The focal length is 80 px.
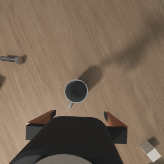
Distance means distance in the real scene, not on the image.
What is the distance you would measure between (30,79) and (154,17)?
633 mm

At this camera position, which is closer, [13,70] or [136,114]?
[136,114]

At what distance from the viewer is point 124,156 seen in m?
0.328

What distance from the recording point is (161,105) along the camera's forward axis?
0.321m

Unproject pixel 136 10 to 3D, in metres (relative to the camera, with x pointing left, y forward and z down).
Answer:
(-0.250, 0.335, -0.322)

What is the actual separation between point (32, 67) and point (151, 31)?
0.568 meters

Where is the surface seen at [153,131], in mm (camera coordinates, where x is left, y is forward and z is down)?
(-315, 321, 221)

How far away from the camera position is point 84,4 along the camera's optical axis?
35.2 cm

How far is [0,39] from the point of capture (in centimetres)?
37.6

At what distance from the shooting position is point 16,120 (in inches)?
14.30

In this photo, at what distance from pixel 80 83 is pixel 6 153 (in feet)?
1.558

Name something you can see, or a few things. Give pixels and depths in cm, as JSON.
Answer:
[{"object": "mug", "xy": [75, 91], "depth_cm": 34.3}, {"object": "cube", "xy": [150, 151], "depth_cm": 28.4}, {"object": "bolt", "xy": [16, 59], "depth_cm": 33.5}]

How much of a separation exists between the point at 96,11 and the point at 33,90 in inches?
18.42

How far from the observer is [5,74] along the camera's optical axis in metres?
0.371

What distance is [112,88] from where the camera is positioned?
336mm

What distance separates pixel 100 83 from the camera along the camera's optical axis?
34.0cm
